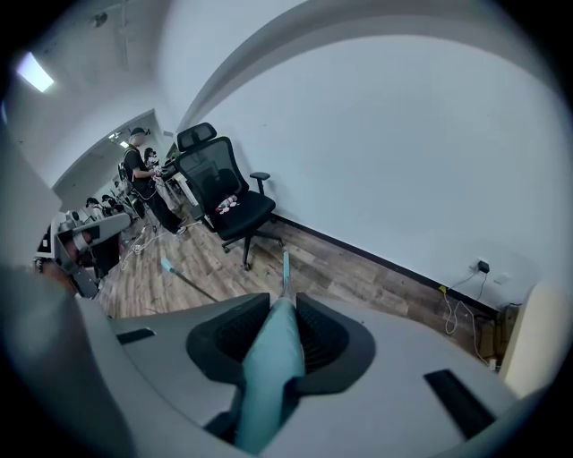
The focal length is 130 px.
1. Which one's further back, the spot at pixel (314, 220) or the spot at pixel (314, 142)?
spot at pixel (314, 220)
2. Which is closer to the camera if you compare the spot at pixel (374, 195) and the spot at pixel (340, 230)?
spot at pixel (374, 195)
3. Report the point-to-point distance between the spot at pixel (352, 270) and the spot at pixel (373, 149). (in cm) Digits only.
83.6
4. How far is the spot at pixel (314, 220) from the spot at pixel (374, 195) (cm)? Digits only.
57.1
